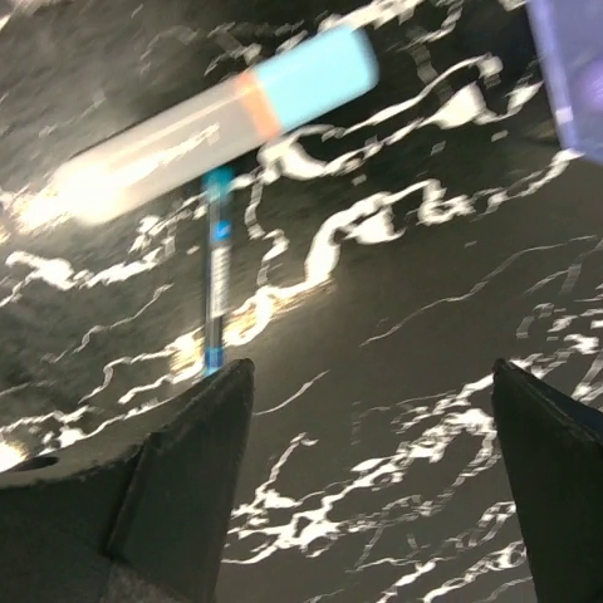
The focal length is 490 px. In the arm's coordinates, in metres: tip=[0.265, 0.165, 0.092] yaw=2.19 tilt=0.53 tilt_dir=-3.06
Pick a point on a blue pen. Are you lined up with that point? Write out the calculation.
Blue pen: pixel (217, 179)
Spot straight below the gripper: (318, 277)
Error right in the picture ≈ -0.037 m
Error up in the picture ≈ 0.048 m
Picture right, in the arm's axes = (cos(yaw), sin(yaw)) = (cos(2.19), sin(2.19)) = (-0.580, 0.814)
Picture up, in the arm's axes = (-sin(yaw), cos(yaw)) = (-0.814, -0.580)
Move = error right × picture right + error up × picture up = -0.037 × (-0.580, 0.814) + 0.048 × (-0.814, -0.580) = (-0.018, -0.058) m
New position = tip + move = (0.265, 0.165) + (-0.018, -0.058) = (0.247, 0.107) m
Distance to move = √((-0.018)² + (-0.058)²) = 0.061 m
Lined up (within 0.02 m)? 0.061 ≥ 0.02, so no
